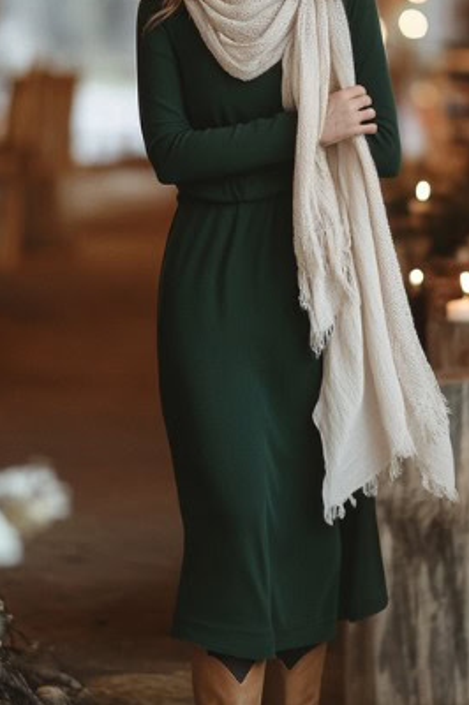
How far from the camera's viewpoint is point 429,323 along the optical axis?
762cm

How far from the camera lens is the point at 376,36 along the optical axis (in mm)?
5348

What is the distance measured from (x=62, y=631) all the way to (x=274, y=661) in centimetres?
223

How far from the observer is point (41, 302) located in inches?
695

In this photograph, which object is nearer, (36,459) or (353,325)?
(353,325)

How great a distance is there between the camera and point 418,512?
627 centimetres

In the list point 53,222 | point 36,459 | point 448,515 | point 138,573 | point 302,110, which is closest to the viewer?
point 302,110

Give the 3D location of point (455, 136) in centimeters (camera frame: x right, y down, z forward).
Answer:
(125, -121, 1808)

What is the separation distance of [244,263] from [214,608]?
1.83 ft

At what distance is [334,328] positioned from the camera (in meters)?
5.19

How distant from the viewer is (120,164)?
110ft

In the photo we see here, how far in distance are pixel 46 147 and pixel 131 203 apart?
20.9 ft

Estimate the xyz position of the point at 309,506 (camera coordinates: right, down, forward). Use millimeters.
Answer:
(121, 249, 5217)

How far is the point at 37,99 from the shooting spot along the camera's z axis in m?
21.5

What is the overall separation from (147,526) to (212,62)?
4.16 meters

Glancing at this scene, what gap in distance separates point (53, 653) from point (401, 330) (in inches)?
80.6

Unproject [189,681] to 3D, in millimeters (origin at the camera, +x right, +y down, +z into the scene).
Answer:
(-96, 704, 6939)

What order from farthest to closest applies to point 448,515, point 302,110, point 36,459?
point 36,459 → point 448,515 → point 302,110

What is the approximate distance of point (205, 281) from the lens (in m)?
5.18

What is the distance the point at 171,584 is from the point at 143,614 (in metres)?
0.47

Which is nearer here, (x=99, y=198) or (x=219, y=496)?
(x=219, y=496)

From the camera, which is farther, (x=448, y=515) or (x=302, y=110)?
(x=448, y=515)

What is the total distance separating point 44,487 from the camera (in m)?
2.86
